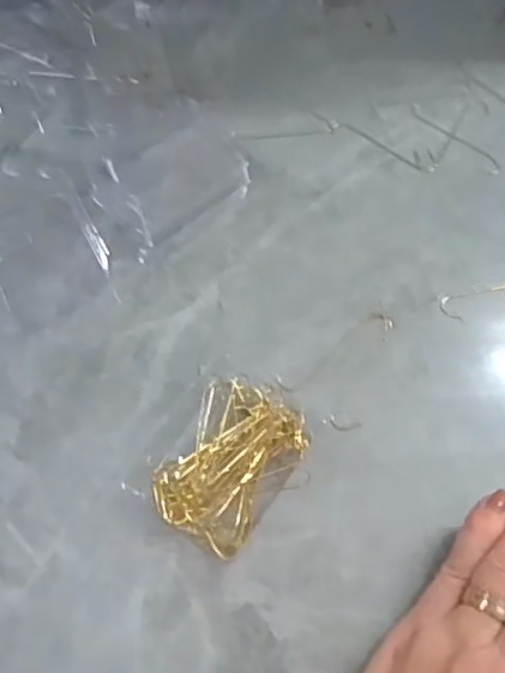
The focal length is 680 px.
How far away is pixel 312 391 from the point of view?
0.319 meters

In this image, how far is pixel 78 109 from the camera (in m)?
0.405

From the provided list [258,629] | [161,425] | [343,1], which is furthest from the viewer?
[343,1]

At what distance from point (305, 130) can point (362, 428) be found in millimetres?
184

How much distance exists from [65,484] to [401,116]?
27.5 cm

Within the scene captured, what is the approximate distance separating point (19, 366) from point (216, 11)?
0.265m

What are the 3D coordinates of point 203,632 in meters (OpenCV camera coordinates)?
(-0.020, 0.119, 0.276)

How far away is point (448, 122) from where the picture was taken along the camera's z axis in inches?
15.51

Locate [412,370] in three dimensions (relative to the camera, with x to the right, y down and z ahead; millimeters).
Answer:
(76, 16, 323)

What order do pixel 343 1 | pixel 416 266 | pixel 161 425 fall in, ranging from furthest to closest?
pixel 343 1 → pixel 416 266 → pixel 161 425

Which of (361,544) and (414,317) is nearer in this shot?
(361,544)

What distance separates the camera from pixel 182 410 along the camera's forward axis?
0.316 m

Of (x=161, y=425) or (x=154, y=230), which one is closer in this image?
(x=161, y=425)

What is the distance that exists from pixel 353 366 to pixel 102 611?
154 millimetres

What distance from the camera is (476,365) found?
1.057 ft

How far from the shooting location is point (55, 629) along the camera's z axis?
0.917 ft

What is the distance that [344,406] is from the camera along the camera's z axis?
1.035 feet

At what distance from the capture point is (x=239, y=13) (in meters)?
0.438

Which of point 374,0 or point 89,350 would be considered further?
point 374,0

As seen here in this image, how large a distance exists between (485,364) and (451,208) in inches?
3.70

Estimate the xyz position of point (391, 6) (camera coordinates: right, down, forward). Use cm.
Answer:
(9.2, -21.7, 44.4)

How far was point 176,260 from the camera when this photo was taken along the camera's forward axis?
0.357 m

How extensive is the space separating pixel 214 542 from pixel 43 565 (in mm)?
73
